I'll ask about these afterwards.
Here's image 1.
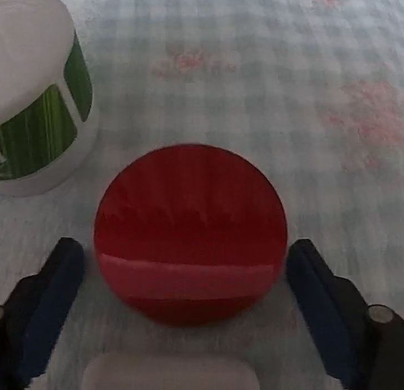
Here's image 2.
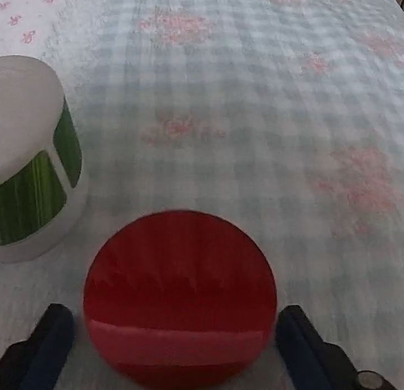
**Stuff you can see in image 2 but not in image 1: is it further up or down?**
up

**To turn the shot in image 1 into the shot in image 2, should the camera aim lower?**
no

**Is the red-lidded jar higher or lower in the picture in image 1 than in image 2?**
higher

